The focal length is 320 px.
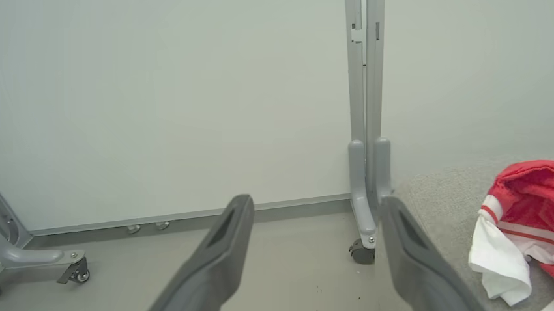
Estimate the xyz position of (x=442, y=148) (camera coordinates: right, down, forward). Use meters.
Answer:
(0.418, -0.019, 0.778)

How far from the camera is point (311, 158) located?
0.814 meters

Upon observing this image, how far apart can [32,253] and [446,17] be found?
111.7 centimetres

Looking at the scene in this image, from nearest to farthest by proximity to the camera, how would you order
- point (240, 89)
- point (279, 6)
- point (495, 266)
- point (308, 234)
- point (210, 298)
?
point (210, 298) → point (495, 266) → point (279, 6) → point (240, 89) → point (308, 234)

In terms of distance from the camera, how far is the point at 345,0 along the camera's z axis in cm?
65.2

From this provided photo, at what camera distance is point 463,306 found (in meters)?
0.064

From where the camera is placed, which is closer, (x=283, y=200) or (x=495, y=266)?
(x=495, y=266)

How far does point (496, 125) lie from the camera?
2.439 feet

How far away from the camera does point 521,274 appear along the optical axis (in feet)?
0.721

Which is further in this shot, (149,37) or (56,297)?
(56,297)

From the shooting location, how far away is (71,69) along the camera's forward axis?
2.401ft

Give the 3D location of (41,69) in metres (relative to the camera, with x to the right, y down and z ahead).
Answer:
(-0.504, -0.184, 0.733)

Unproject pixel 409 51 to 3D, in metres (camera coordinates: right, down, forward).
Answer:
(0.288, -0.226, 0.685)

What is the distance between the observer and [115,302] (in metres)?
0.755

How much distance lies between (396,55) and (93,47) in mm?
641

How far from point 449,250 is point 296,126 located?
51.3 centimetres

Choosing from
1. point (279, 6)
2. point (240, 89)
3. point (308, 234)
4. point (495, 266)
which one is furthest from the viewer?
point (308, 234)

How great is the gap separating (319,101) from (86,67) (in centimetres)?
51.1

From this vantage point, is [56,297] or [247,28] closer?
[247,28]

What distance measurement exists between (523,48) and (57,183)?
116.9cm

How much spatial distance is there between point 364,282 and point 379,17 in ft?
1.857

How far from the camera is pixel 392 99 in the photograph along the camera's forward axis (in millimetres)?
732

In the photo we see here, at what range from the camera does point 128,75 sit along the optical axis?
28.95 inches
